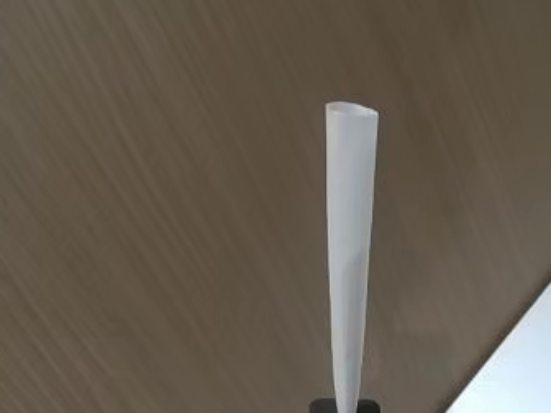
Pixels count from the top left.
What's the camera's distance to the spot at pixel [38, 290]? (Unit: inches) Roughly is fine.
About 12 inches

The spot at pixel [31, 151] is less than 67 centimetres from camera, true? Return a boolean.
True

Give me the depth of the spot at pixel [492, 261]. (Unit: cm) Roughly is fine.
About 53 centimetres

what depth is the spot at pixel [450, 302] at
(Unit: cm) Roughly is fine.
About 49 centimetres

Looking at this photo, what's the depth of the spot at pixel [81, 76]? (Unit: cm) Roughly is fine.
About 33 centimetres

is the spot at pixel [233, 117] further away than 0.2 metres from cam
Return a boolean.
True

